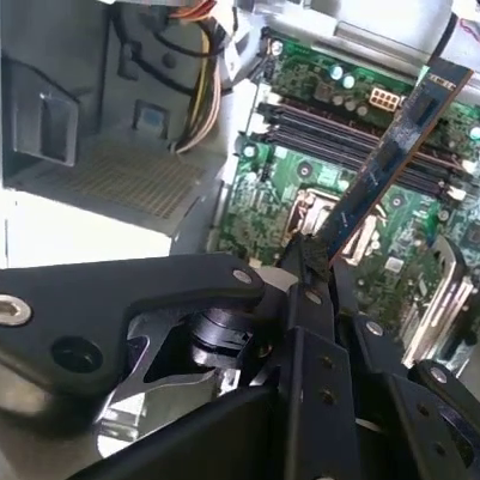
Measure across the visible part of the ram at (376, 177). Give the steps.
Physical size ≈ 7.0 cm
Edges: (325, 255), (453, 63)
Size in the image = √((453 − 325)² + (255 − 63)²) = 231 px
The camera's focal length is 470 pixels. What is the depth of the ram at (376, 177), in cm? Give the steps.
Depth = focal length × physical size ÷ size in the image = 470 × 7.0 ÷ 231 = 14.2 cm
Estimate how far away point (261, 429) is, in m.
0.08
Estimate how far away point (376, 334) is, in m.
0.12
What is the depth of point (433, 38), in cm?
32.4
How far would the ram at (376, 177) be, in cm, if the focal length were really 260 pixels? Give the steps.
Depth = focal length × physical size ÷ size in the image = 260 × 7.0 ÷ 231 = 7.9 cm
